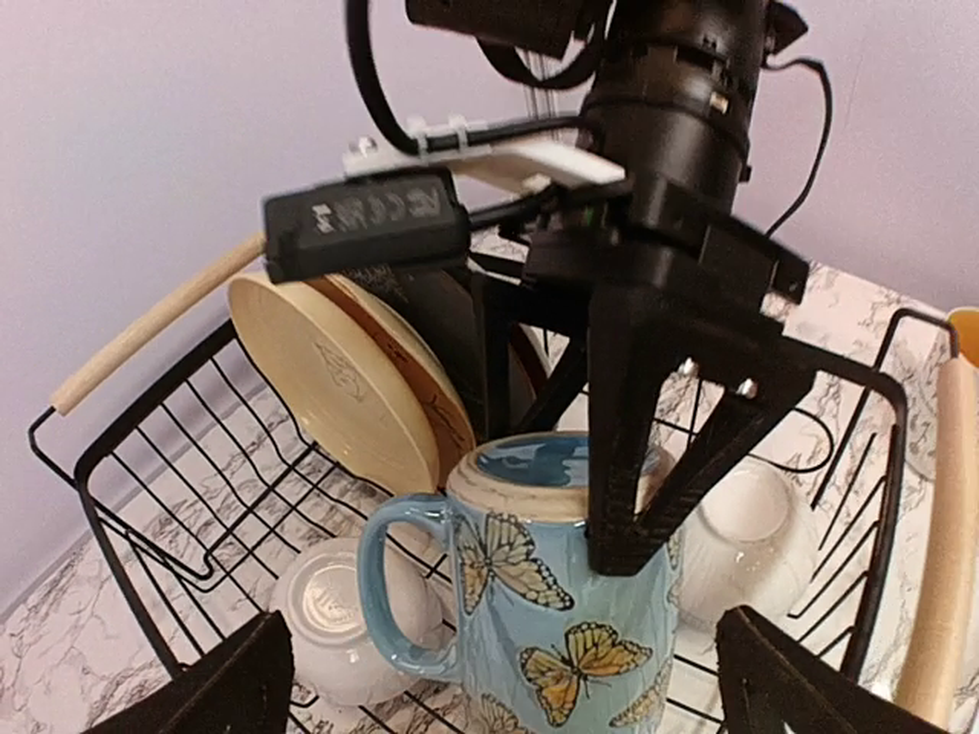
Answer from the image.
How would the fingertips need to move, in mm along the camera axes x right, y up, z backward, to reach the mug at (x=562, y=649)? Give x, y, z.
[18, -30, -49]
